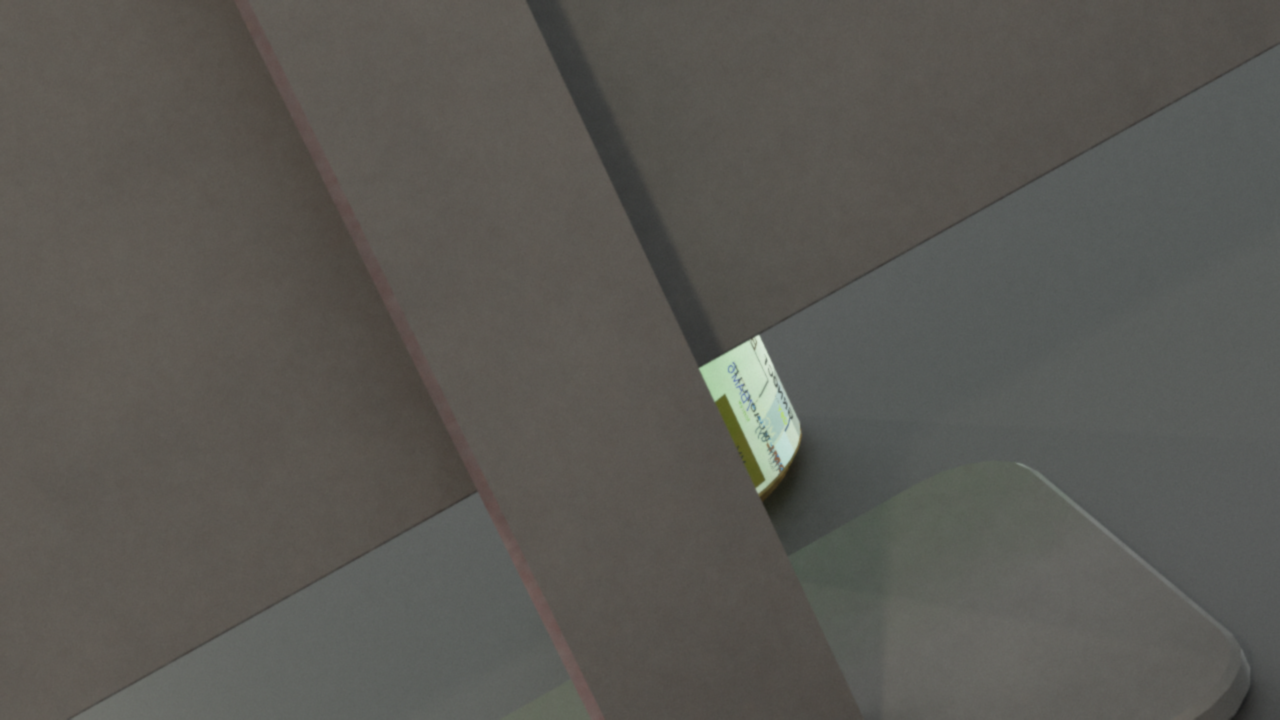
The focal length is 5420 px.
the surface at (x=333, y=197) camera depth (feet)	4.0
camera-to-surface at (x=582, y=314) distance (feet)	4.0
camera-to-surface at (x=964, y=42) distance (feet)	4.1
Distance (the surface at (x=769, y=340), the surface at (x=964, y=42)) (feet)	0.9
